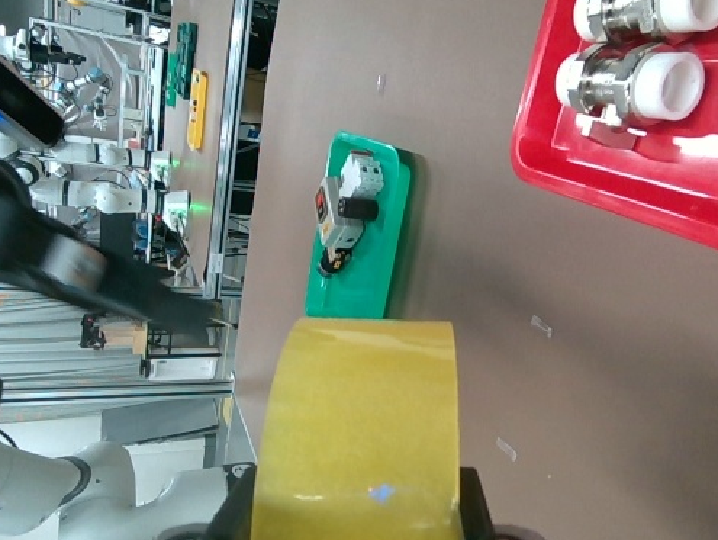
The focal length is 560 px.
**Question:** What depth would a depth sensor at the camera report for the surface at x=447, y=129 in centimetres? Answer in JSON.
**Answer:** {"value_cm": 65.6}

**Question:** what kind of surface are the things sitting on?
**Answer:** a brown tabletop

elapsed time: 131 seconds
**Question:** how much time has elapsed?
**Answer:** 131 seconds

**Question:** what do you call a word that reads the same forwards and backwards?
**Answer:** it's called a palindrome.

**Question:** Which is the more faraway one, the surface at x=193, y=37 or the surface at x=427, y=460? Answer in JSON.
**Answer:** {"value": "surface at x=193, y=37"}

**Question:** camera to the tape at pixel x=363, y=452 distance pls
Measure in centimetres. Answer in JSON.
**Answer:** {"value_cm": 14.2}

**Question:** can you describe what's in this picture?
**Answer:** a gripper holds a big yellow roll-shaped object over a brown table with a green tray and a red tray of metal and white fittings, with lab equipment in the background.

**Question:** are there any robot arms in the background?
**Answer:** yes, there are white robot arms over on the left side.

